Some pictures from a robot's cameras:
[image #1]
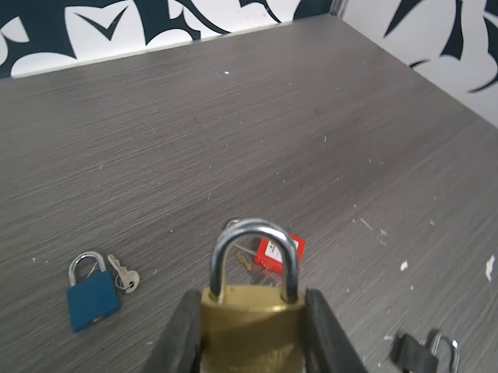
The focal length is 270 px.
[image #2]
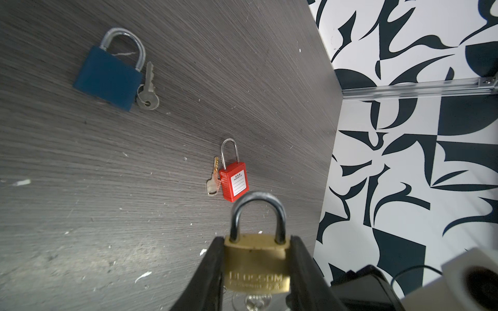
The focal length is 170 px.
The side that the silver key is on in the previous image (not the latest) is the left.
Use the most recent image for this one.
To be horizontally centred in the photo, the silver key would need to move right.
